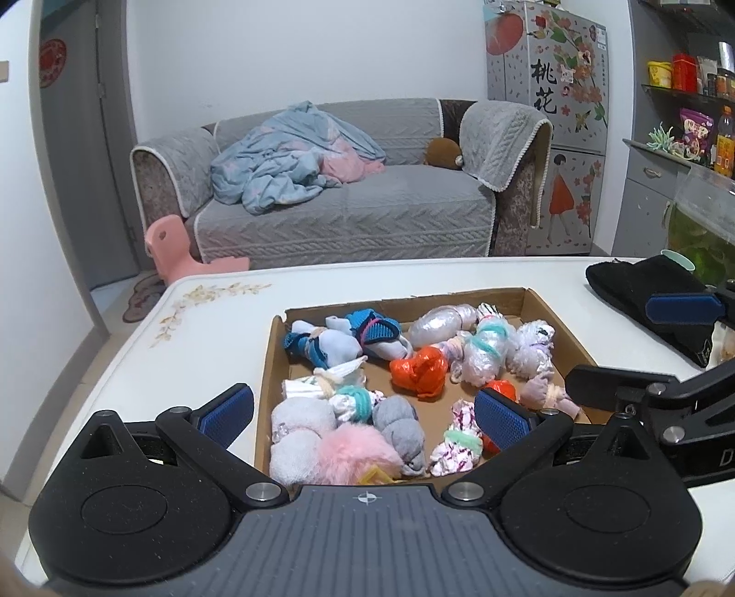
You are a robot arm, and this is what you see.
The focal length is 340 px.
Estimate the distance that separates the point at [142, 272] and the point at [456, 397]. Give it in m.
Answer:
2.20
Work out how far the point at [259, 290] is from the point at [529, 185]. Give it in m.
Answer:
1.16
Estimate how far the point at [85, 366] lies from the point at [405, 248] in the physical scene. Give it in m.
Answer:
1.47
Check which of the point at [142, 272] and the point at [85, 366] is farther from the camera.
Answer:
point at [142, 272]
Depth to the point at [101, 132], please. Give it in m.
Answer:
1.35
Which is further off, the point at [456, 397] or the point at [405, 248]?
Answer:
point at [405, 248]
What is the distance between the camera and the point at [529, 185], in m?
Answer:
1.21
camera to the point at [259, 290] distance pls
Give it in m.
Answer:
0.56
